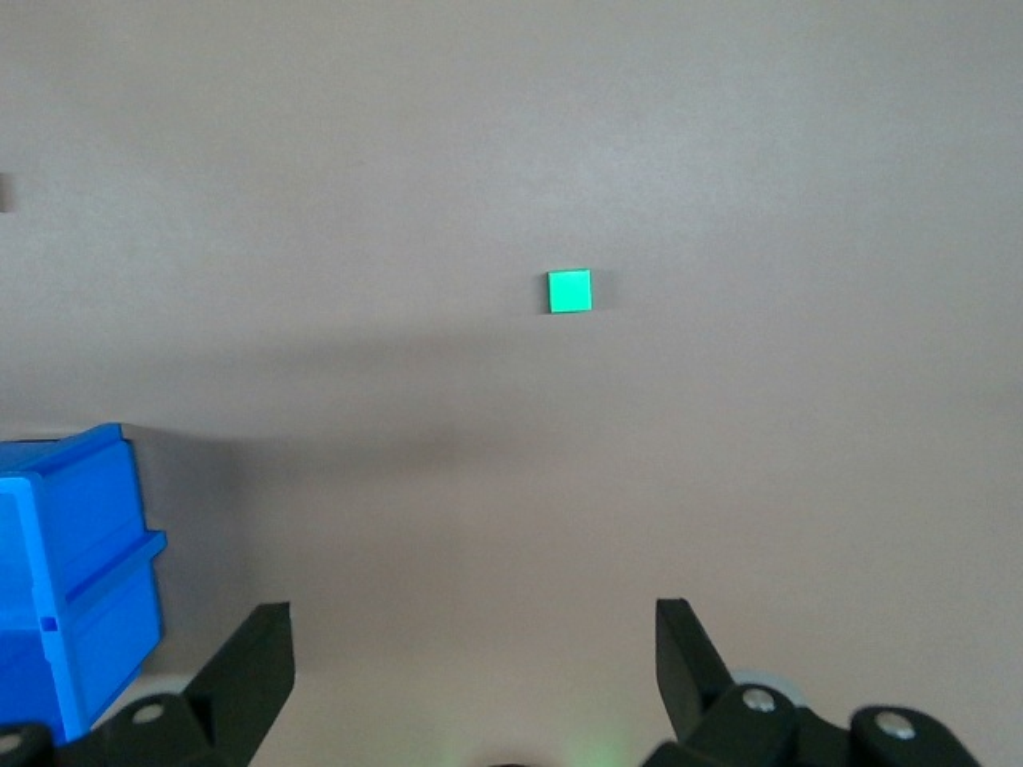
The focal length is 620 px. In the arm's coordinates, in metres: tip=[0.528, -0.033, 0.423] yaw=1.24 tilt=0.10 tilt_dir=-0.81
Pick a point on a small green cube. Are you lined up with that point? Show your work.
Small green cube: at (569, 286)
Spot straight below the gripper: (520, 357)
Error right in the picture ≈ 0.045 m
Error up in the picture ≈ 0.066 m
Picture right, in the arm's axes = (cos(yaw), sin(yaw)) = (cos(1.24), sin(1.24)) = (0.325, 0.946)
Picture up, in the arm's axes = (-sin(yaw), cos(yaw)) = (-0.946, 0.325)
Move = error right × picture right + error up × picture up = 0.045 × (0.325, 0.946) + 0.066 × (-0.946, 0.325) = (-0.048, 0.064) m
Goal = tip + move = (0.528, -0.033) + (-0.048, 0.064) = (0.480, 0.031) m
Length of the move = √((-0.048)² + 0.064²) = 0.080 m
Lined up (within 0.02 m)? 0.080 ≥ 0.02, so no
